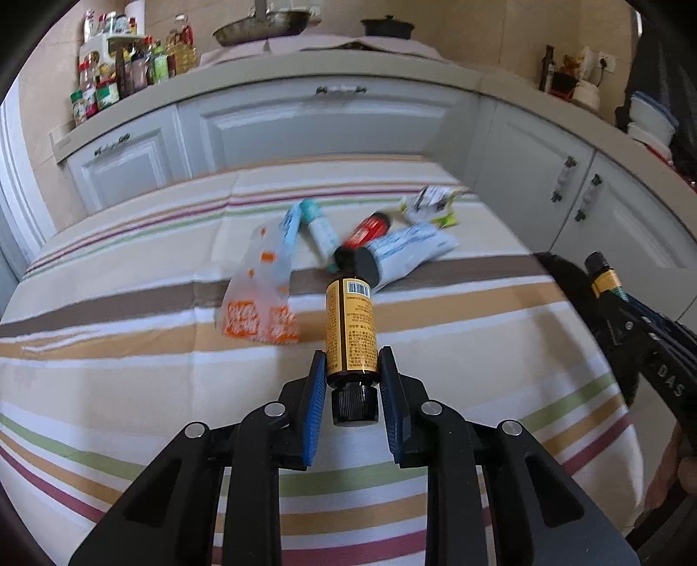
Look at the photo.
Query: Tell me the distance from the viewpoint to the teal tube at column 320, row 227. Use meters.
Result: 0.216 meters
Query: How far from the camera would you say the striped tablecloth at column 131, row 362 is? Use meters.
Result: 0.133 meters
Query: How far from the camera would you say the small wrapper at column 429, row 203 is? Use meters.
Result: 0.229 meters
Query: Along the viewing direction, how far away is the orange-print bag at column 260, row 301? Use meters.
Result: 0.145 meters
Query: Is it pixel column 352, row 99 or the milk powder sachet at column 410, row 250 that's closer to the camera?
Result: The milk powder sachet at column 410, row 250
Query: What's the z-distance of the yellow bottle at column 351, row 331 from the camera? Use meters.
Result: 0.115 meters
